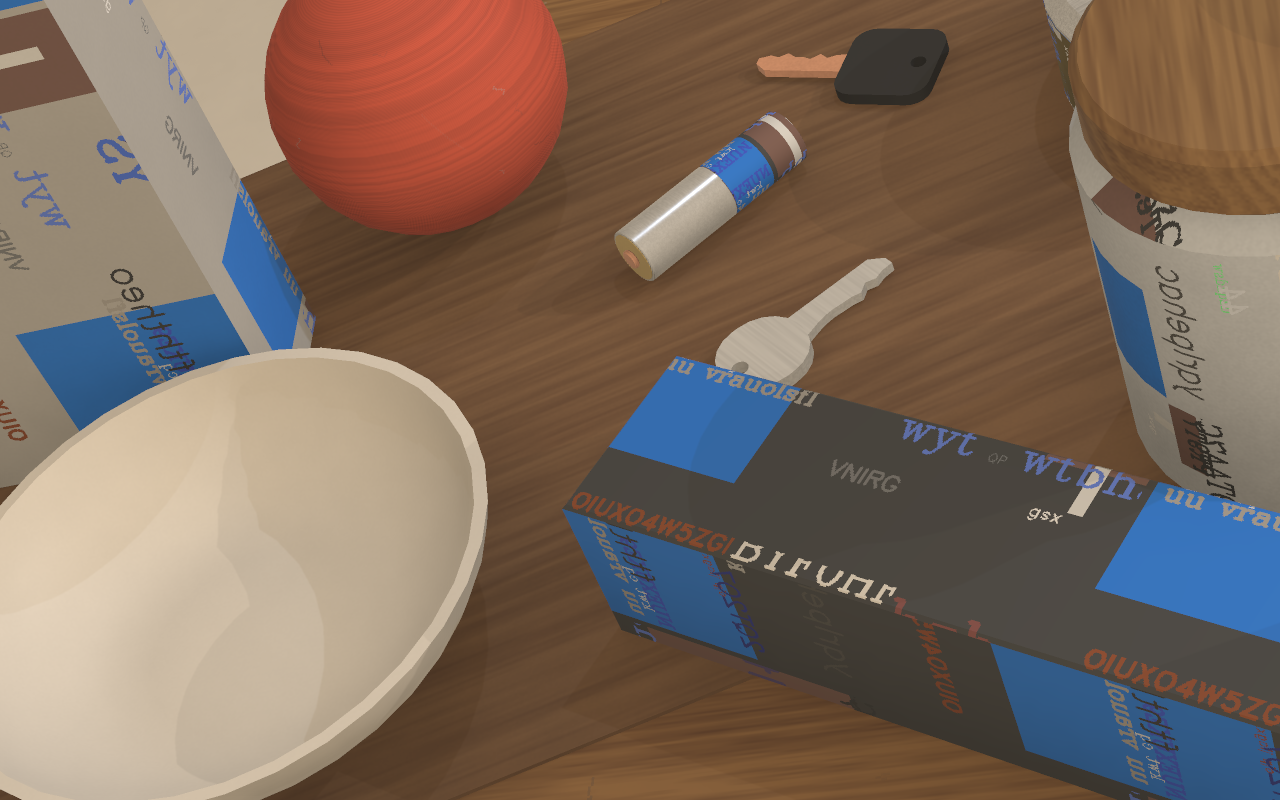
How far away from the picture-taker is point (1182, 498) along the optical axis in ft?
1.479

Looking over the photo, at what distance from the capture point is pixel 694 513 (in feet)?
1.588

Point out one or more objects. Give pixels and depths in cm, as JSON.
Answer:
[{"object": "ball", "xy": [416, 105], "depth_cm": 58.1}]

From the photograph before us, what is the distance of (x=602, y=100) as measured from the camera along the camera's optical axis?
65.1 centimetres

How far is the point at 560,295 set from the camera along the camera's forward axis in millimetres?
604

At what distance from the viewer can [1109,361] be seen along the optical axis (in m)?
0.535

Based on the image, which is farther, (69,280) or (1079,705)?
(69,280)

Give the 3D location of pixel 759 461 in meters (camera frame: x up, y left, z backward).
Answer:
(-0.012, -0.023, -0.488)

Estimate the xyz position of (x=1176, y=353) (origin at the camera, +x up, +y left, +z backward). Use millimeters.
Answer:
(9, -99, -464)

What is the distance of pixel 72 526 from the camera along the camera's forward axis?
0.571 m

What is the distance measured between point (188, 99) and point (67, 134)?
44 mm

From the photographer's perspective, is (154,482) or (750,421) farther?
(154,482)

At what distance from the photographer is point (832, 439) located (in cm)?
48.7

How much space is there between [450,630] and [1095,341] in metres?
0.152

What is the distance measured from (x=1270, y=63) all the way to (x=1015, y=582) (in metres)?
0.101

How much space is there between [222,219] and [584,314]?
0.087m

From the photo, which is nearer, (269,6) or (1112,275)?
(1112,275)

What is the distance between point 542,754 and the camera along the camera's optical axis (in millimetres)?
508
